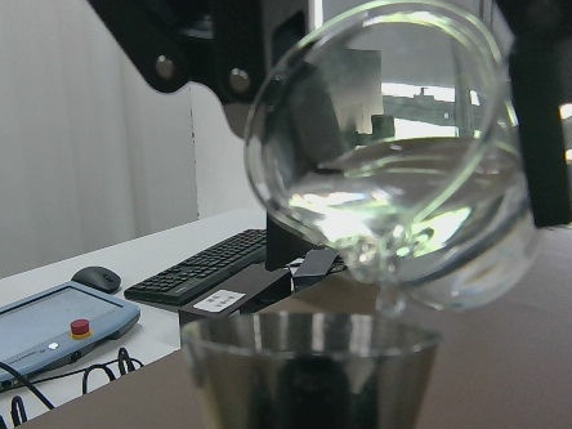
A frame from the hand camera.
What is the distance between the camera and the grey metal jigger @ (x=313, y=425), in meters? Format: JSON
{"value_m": 0.109}
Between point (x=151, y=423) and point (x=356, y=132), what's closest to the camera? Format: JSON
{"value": "point (x=356, y=132)"}
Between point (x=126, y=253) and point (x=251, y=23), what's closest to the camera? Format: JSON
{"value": "point (x=251, y=23)"}
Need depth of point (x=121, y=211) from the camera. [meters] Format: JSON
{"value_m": 2.601}
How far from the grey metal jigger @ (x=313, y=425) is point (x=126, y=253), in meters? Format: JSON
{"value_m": 1.338}
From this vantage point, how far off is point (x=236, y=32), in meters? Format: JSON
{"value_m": 0.133}
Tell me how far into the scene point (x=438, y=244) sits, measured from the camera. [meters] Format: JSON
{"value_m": 0.142}
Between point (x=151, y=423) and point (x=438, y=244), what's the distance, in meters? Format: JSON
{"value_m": 0.512}
